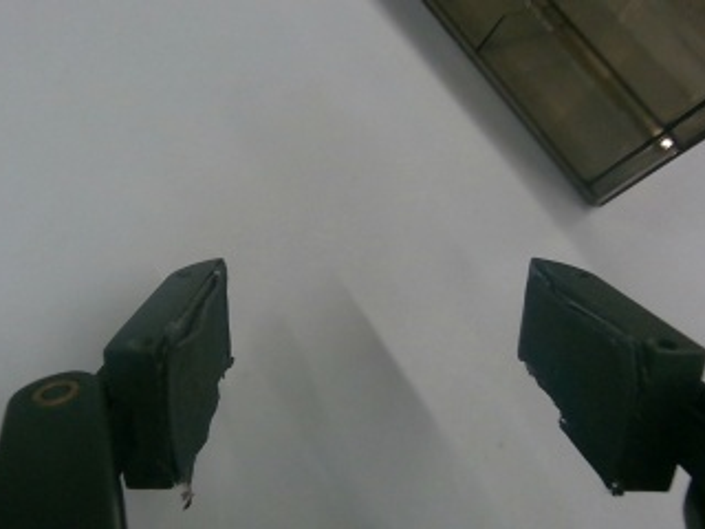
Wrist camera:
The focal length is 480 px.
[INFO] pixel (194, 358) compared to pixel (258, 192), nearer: pixel (194, 358)
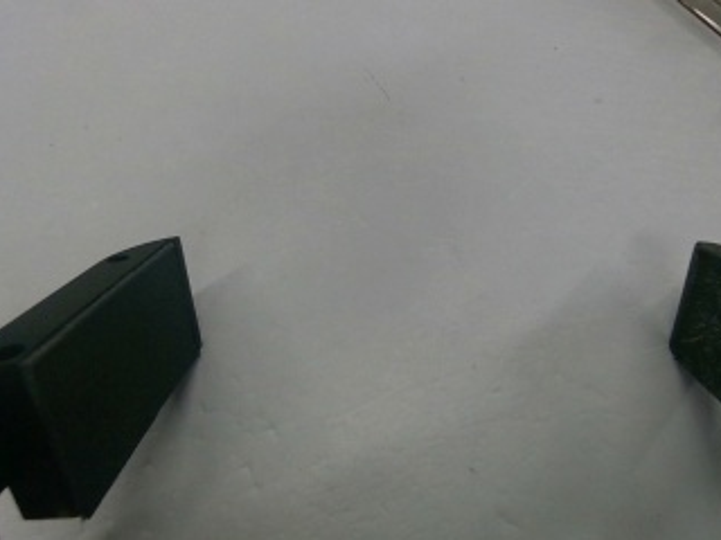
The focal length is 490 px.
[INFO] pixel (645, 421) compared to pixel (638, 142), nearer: pixel (645, 421)
